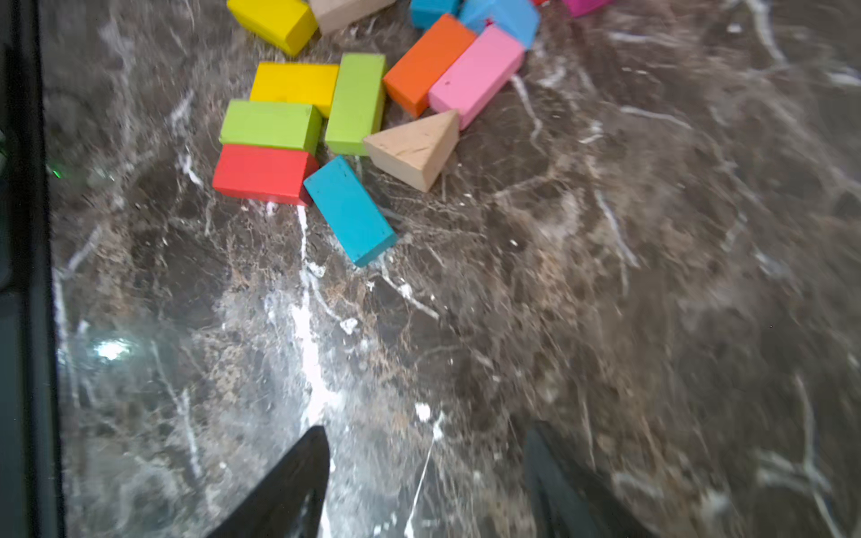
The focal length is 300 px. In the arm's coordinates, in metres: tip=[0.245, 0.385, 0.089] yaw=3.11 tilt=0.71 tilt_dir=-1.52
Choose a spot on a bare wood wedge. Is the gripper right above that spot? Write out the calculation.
Bare wood wedge: pixel (414, 148)
Where the gripper would land: (440, 398)
Offset right in the picture ~ -0.013 m
Offset up in the picture ~ 0.126 m
Picture right, in the arm's axes = (cos(yaw), sin(yaw)) = (cos(3.11), sin(3.11)) = (-1.000, 0.032)
Picture up, in the arm's axes = (-sin(yaw), cos(yaw)) = (-0.032, -1.000)
Move = offset right * picture right + offset up * picture up = -0.013 * (-1.000, 0.032) + 0.126 * (-0.032, -1.000) = (0.009, -0.126) m
Goal = tip + move = (0.245, 0.385) + (0.009, -0.126) = (0.254, 0.259) m
Distance to move = sqrt(0.009**2 + (-0.126)**2) = 0.126 m
Lined up (within 0.02 m)? 0.126 >= 0.02, so no
